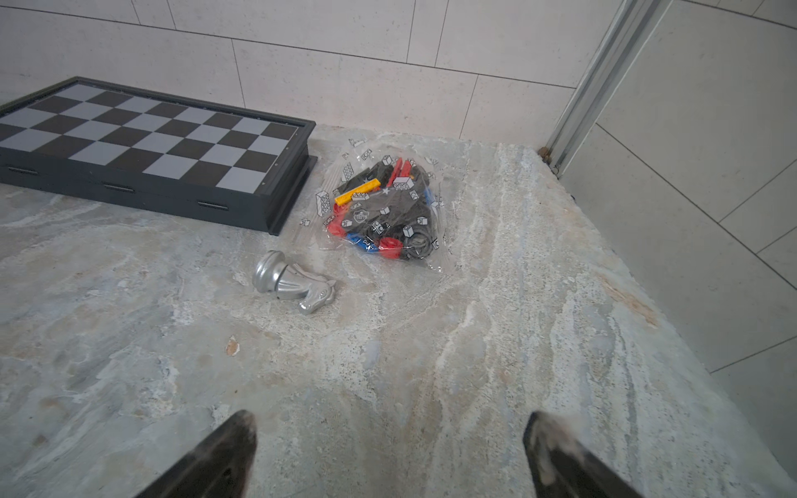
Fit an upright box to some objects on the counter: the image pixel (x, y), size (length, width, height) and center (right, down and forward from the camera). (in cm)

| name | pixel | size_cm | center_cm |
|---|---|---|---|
| silver chess knight | [272, 273] | [5.0, 2.6, 2.8] | [-7.0, 2.5, 18.7] |

